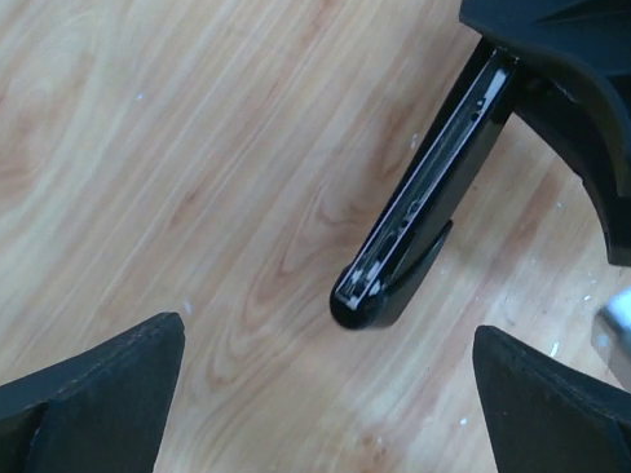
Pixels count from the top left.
Find the distance between the surface at (x=523, y=357) and the surface at (x=485, y=56). Use cm. Answer: 15.3
what is distance of the surface at (x=586, y=292) to the camera
Use cm. Answer: 30.3
What distance separates the surface at (x=485, y=3) from the camera in cm? Answer: 21.5
Which sits further from the lens, the surface at (x=10, y=273) or the surface at (x=485, y=56)? Answer: surface at (x=10, y=273)
How far off is the surface at (x=132, y=224) from whoever took this picture in cm? Answer: 29.3
